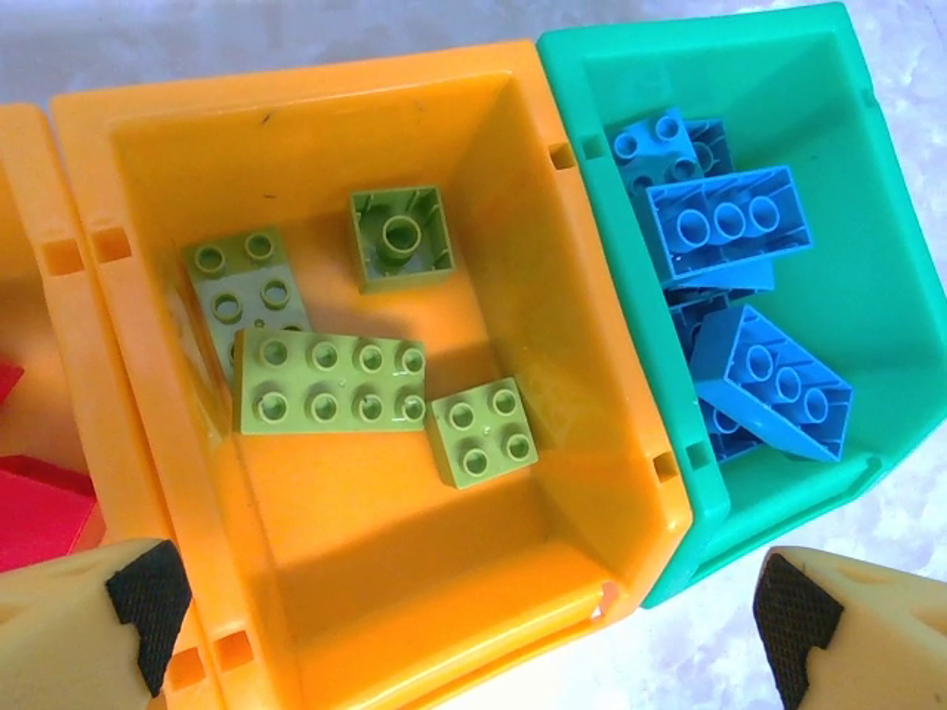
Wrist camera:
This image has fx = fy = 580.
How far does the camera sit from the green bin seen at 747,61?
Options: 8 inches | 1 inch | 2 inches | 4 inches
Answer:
8 inches
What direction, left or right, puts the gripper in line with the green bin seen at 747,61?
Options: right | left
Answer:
right
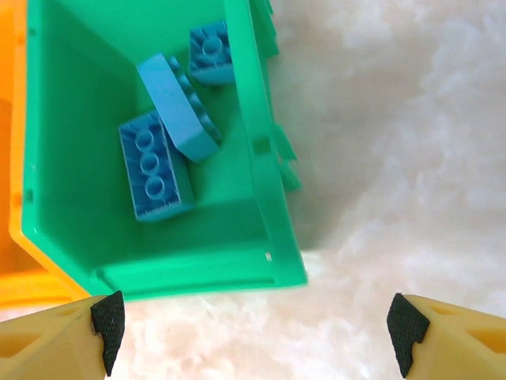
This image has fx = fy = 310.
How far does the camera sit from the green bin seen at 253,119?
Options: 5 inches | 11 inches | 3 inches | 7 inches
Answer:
5 inches
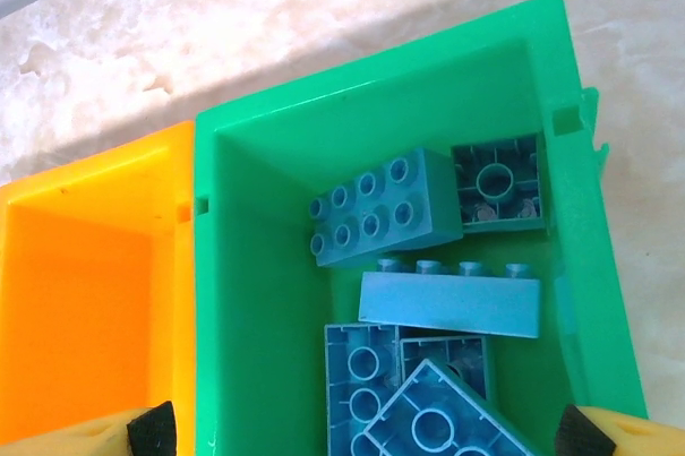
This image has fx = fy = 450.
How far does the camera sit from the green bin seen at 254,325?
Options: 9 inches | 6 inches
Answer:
6 inches
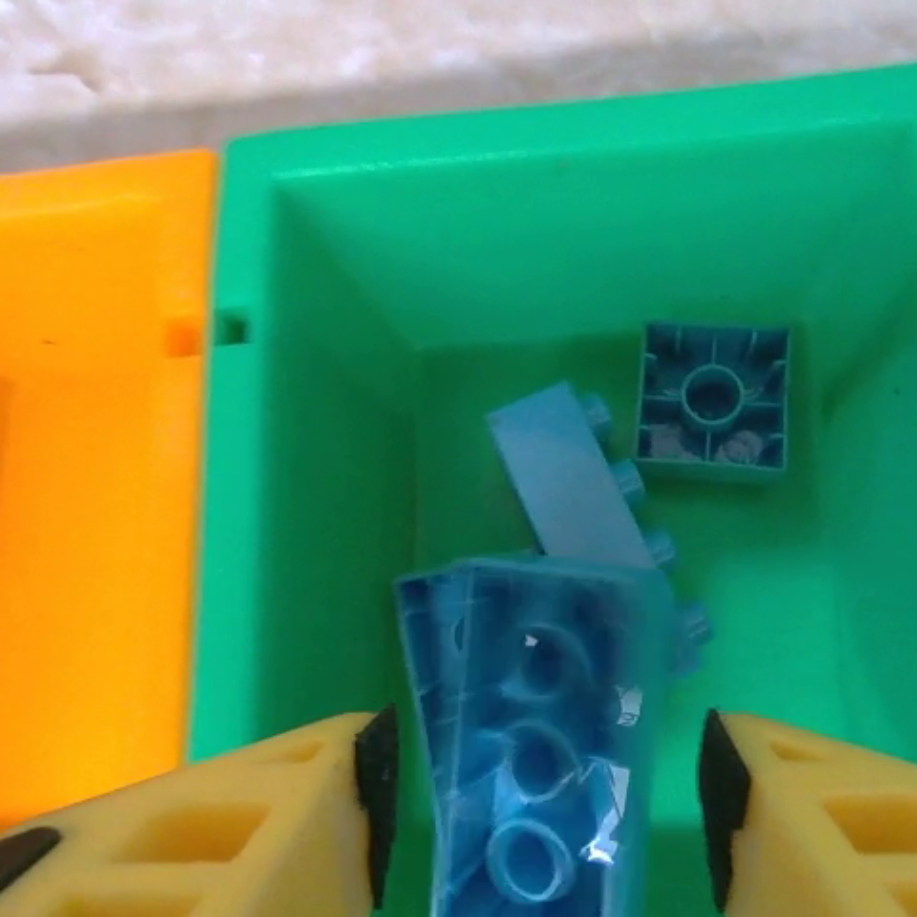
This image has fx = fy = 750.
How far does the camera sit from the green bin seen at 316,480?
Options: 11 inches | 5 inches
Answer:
5 inches
